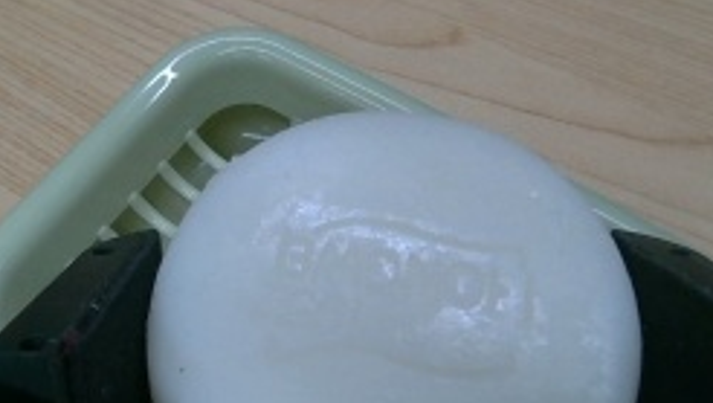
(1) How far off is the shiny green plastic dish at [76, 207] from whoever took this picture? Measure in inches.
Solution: Roughly 4.5 inches.
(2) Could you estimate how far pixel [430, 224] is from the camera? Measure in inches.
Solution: Its depth is about 3.0 inches.
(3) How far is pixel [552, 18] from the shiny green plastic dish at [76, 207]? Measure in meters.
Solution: Close to 0.127 meters.
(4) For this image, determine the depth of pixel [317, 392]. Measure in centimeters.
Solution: Around 6.9 centimeters.
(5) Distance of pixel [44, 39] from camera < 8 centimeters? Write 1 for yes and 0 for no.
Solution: 0
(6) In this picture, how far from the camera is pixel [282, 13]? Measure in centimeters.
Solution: Roughly 17.4 centimeters from the viewpoint.
